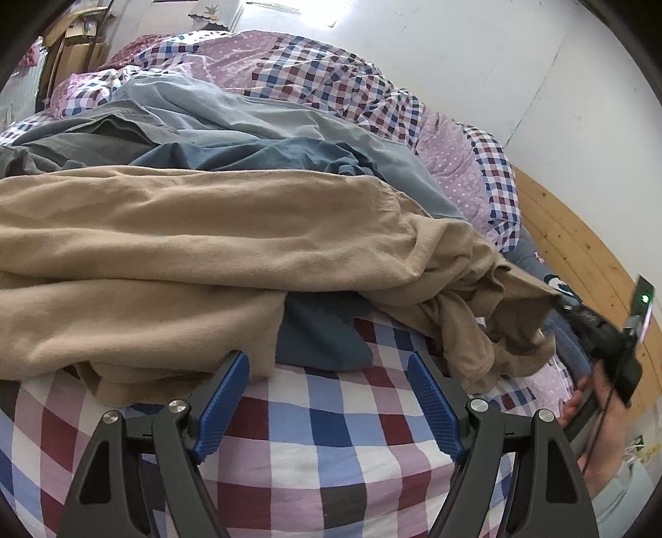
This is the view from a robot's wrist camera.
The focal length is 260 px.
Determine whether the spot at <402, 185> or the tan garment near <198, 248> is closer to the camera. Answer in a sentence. Between the spot at <402, 185> and the tan garment near <198, 248>, the one more in the foreground is the tan garment near <198, 248>.
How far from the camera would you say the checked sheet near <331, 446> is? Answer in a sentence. From the look of it, the checked sheet near <331, 446> is 12.0 cm from the camera.
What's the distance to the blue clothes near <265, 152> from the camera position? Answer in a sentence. Measured from the camera, the blue clothes near <265, 152> are 25.5 cm away.
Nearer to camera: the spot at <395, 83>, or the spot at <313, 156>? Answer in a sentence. Of the spot at <395, 83> and the spot at <313, 156>, the camera is closer to the spot at <313, 156>.
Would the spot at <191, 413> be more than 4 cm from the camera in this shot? yes
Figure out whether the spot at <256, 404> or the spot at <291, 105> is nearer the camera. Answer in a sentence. Measured from the camera, the closer of the spot at <291, 105> and the spot at <256, 404> is the spot at <256, 404>.
